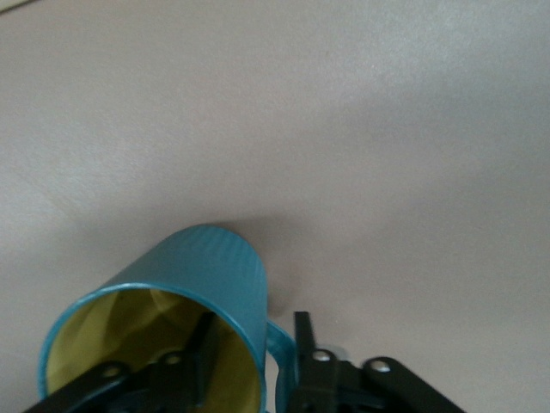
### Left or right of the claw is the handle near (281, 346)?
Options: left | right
right

